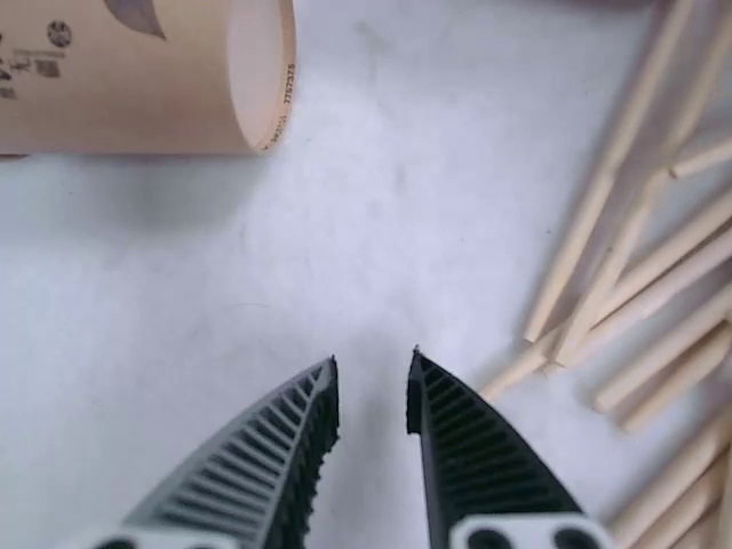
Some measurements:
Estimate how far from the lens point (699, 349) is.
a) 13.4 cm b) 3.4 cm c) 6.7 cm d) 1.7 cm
a

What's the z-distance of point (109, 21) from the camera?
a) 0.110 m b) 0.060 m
a

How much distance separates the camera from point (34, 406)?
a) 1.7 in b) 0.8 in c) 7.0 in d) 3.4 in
c

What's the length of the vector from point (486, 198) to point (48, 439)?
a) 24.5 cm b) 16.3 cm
b

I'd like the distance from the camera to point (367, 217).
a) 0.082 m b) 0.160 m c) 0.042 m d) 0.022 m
b

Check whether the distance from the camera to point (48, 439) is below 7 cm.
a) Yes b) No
b

